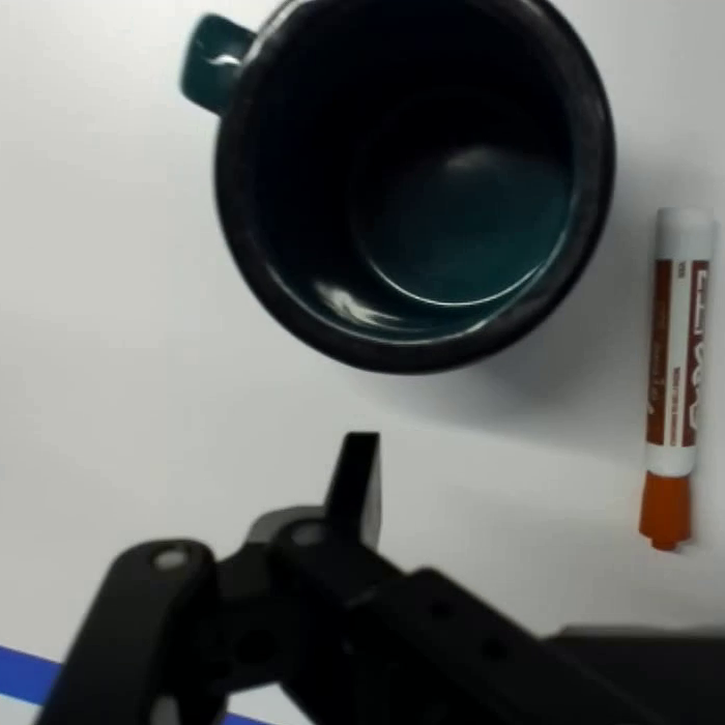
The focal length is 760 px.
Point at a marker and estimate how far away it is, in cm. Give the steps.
Pixel: (677, 379)
Edges: (661, 550), (687, 210)
Size in pixels = √((687 − 661)² + (550 − 210)²) = 341 px
Real size ≈ 12.1 cm
Depth = focal length × real size / size in pixels = 760 × 12.1 / 341 = 27.0 cm
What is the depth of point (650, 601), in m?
0.288
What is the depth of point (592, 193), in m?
0.178
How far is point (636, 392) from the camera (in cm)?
27.7
